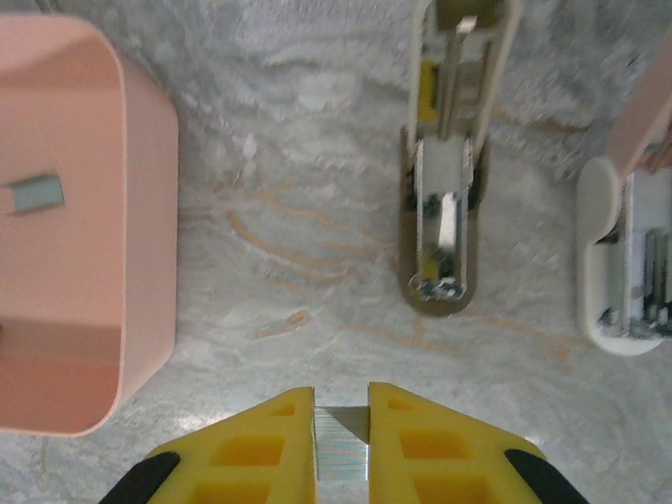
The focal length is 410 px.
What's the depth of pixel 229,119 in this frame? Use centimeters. 16.2 centimeters
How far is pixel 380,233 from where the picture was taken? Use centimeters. 15.5 centimeters
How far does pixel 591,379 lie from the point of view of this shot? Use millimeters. 147 millimeters
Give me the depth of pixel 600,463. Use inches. 5.9 inches
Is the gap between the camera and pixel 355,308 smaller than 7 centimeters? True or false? false
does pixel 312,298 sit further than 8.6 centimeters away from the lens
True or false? true
